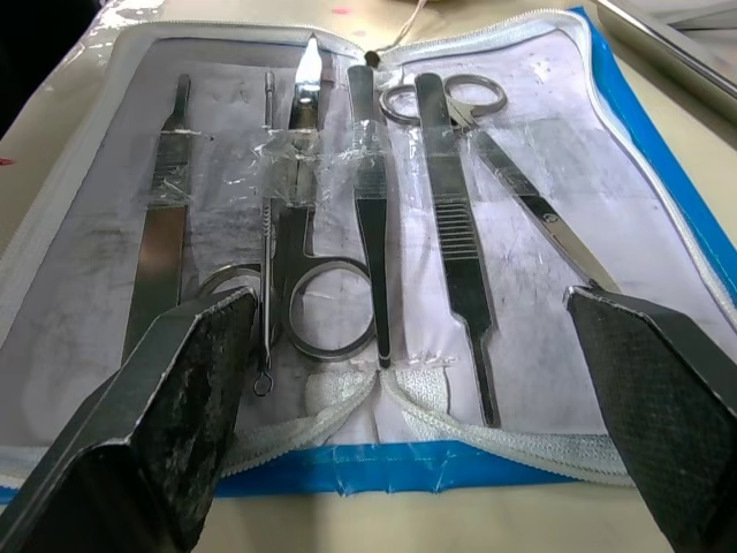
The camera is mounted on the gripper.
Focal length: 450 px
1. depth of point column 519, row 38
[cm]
17.1
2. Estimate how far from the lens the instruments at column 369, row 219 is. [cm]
11.5
